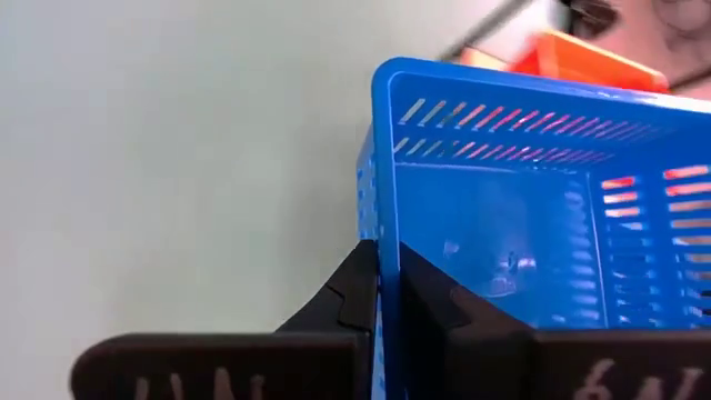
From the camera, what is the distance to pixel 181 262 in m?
0.219

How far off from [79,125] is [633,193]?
1.003 feet

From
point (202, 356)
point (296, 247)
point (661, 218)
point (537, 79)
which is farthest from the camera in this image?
point (296, 247)

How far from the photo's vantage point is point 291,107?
0.873 ft

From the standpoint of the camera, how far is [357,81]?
0.966 feet

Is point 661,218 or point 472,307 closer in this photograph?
point 472,307

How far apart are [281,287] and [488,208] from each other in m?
0.142

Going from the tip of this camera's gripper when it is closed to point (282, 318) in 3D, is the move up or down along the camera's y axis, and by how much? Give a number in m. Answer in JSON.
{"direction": "down", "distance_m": 0.061}

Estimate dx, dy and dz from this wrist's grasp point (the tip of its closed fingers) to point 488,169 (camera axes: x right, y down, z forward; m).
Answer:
(0.059, -0.034, 0.077)

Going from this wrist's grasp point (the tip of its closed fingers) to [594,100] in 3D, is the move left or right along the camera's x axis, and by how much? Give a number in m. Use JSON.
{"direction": "right", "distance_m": 0.076}

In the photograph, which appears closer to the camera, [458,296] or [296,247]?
[458,296]

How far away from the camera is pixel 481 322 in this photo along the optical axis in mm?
60

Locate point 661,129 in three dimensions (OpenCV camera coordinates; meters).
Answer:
(0.135, -0.030, 0.158)

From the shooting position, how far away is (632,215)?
0.188m

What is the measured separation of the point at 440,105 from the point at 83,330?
0.700 feet

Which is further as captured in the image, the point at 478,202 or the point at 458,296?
the point at 478,202

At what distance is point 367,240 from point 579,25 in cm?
47.1

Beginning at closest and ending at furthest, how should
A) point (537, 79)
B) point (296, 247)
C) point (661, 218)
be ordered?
point (537, 79), point (661, 218), point (296, 247)

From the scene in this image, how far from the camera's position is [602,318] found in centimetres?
18.9

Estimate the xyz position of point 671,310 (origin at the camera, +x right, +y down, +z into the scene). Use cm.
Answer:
(15.4, 5.4, 17.4)

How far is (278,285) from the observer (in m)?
0.243

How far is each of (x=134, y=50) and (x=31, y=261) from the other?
0.134 m

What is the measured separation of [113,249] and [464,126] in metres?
0.198

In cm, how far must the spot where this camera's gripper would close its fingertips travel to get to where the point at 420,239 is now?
6.3

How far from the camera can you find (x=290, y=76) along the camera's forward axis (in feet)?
0.883

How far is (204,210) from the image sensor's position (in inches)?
9.04

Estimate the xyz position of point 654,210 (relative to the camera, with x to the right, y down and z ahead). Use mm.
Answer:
(151, 6, 181)
